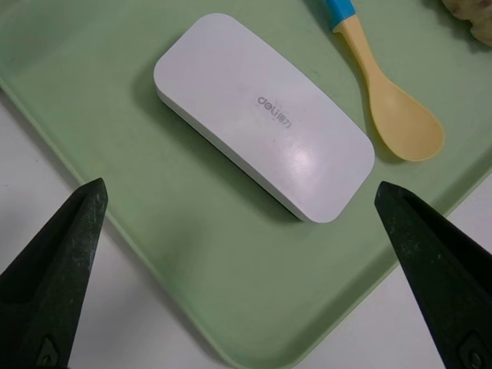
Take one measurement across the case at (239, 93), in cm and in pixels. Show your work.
Real size ≈ 12.9 cm
Edge pixels: (177, 40), (355, 193)
Size in the image = √((355 - 177)² + (193 - 40)²) = 235 px
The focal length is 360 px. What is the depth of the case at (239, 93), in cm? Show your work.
Distance from the camera = focal length × real size / size in the image = 360 × 12.9 / 235 = 19.8 cm
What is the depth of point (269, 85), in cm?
19.3
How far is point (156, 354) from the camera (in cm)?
20.3
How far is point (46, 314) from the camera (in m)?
0.076
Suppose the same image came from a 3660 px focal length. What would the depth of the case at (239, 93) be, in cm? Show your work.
Distance from the camera = focal length × real size / size in the image = 3660 × 12.9 / 235 = 200.9 cm
